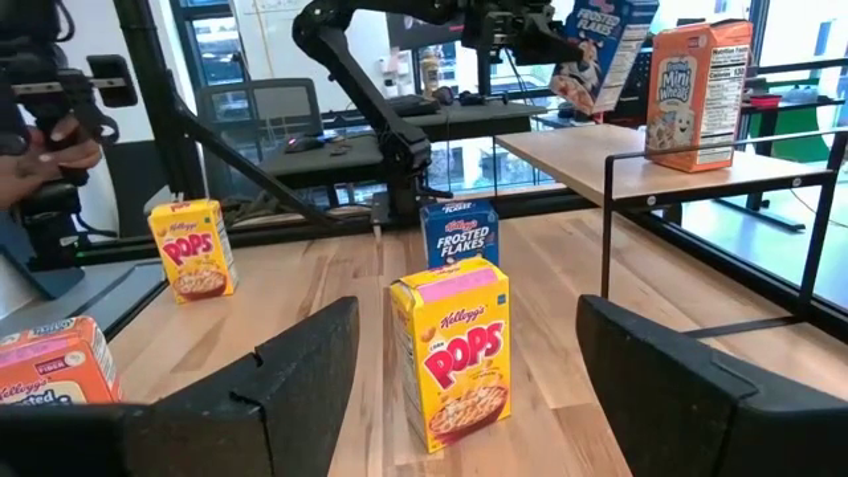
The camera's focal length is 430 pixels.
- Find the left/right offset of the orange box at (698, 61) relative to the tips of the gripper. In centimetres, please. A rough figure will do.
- 21 cm to the right
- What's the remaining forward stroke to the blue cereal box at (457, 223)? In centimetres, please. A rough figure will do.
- 31 cm
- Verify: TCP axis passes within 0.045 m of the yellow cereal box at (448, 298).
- Nope
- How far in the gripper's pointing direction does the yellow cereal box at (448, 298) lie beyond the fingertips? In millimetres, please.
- 147 mm
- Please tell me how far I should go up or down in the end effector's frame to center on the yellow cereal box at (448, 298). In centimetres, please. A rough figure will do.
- 8 cm down
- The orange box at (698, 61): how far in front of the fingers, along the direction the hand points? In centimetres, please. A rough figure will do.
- 30 cm
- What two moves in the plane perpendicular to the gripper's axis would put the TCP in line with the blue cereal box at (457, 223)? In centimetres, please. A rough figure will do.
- 1 cm to the right and 8 cm down
